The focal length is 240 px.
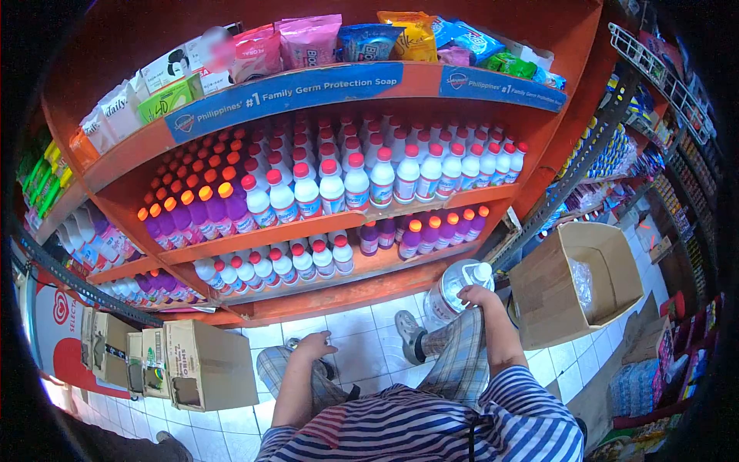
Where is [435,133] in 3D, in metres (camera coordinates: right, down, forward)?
(0.131, -0.208, 0.451)

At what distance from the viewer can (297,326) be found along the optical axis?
36.53 inches

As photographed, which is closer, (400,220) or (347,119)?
(347,119)

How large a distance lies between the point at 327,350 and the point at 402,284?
496 mm

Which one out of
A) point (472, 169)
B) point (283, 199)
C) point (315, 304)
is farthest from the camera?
point (315, 304)

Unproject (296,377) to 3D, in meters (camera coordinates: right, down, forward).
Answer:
(-0.159, 0.302, 0.404)

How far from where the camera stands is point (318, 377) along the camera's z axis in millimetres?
485

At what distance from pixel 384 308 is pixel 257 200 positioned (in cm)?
78.7

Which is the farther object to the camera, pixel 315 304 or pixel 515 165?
pixel 315 304

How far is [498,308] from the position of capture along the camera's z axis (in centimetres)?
46.3

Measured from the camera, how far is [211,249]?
0.41m

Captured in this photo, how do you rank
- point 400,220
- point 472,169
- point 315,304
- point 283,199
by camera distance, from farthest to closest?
point 315,304, point 400,220, point 472,169, point 283,199

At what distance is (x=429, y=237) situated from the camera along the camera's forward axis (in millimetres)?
669

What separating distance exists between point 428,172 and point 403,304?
0.73 metres

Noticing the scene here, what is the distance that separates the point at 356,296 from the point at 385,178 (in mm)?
645

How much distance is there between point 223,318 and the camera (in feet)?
2.59

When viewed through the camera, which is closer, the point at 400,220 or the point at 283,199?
the point at 283,199

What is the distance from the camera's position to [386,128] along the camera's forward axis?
0.45m

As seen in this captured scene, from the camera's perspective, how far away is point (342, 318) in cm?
96.1

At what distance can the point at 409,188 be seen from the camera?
45.0 centimetres

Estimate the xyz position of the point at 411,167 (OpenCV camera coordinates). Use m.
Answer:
(0.071, -0.120, 0.419)

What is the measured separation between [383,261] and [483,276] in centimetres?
31.2

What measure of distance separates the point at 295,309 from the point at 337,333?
200 millimetres
